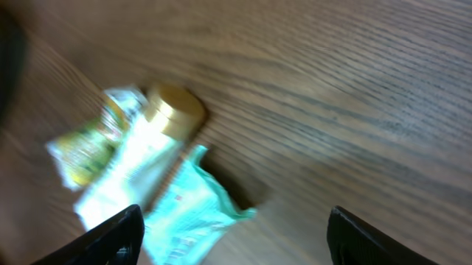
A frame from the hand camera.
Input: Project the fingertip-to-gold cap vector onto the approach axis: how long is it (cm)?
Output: ~10.9 centimetres.
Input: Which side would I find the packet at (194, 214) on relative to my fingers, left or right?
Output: Left.
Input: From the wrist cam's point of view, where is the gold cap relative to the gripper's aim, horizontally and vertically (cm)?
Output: 4.8 centimetres left / 0.7 centimetres up.
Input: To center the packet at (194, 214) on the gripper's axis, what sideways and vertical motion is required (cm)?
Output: 3.3 centimetres left / 7.4 centimetres down.
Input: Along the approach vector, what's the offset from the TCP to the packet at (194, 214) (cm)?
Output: ~7.9 centimetres.
